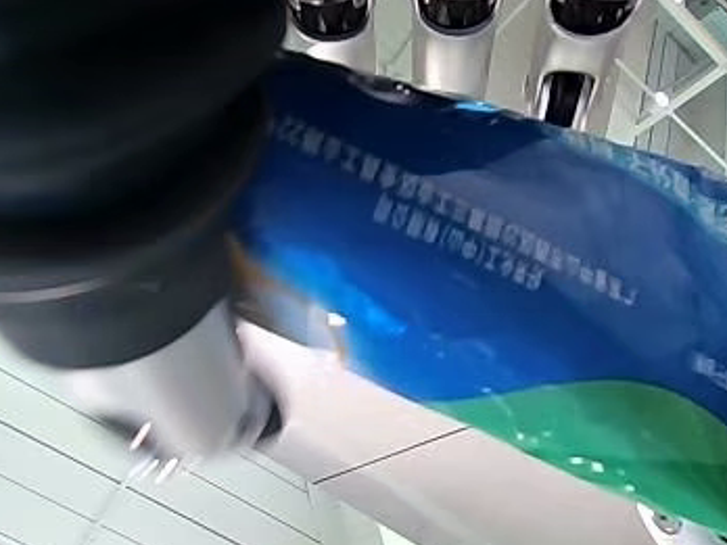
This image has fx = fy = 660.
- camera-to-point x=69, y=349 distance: 6.7 centimeters
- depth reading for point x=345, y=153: 8.6 centimeters
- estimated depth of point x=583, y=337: 8.8 centimeters
